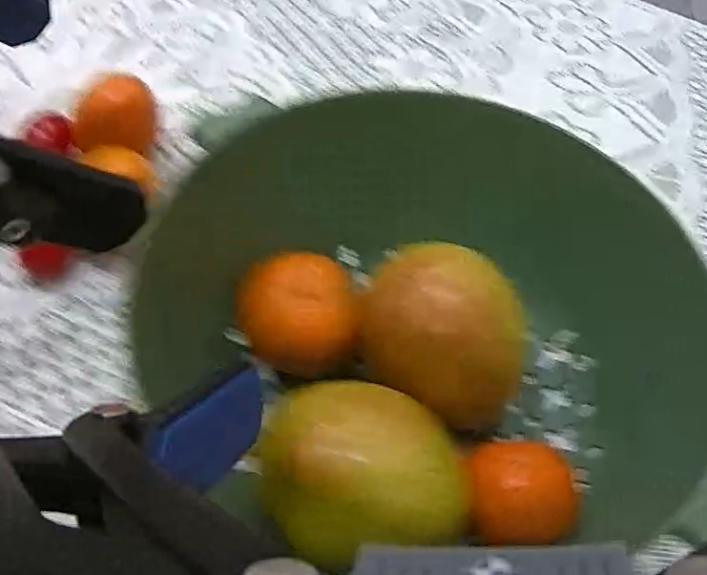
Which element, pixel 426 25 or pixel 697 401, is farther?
pixel 426 25

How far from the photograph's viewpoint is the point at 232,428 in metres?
0.120

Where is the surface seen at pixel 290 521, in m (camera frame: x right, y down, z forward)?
(-0.021, 0.071, 0.210)

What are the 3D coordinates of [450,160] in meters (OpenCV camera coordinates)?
(0.039, -0.052, 0.287)

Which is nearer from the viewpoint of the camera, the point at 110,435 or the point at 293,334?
the point at 110,435

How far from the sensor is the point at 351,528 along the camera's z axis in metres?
0.201

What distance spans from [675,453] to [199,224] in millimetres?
179

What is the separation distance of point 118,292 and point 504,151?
17.5cm

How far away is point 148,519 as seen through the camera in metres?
0.073

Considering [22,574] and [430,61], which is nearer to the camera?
[22,574]

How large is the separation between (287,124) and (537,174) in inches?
3.99

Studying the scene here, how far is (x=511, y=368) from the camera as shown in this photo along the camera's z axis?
9.74 inches

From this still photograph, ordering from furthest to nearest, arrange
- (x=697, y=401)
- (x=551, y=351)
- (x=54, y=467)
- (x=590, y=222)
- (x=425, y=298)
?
(x=551, y=351) → (x=590, y=222) → (x=425, y=298) → (x=697, y=401) → (x=54, y=467)

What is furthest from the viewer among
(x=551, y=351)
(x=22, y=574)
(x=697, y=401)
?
(x=551, y=351)

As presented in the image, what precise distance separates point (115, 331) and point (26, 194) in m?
0.180

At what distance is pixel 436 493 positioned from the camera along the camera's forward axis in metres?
0.205

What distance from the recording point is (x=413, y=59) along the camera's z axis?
423 mm

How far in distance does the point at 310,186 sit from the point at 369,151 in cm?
2.8

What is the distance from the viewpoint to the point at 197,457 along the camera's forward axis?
0.358ft

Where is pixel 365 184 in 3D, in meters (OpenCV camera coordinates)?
(0.005, -0.042, 0.294)

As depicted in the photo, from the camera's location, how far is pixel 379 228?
1.015 ft

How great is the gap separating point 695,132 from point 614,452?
0.254 meters

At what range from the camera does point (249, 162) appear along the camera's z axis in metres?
0.260
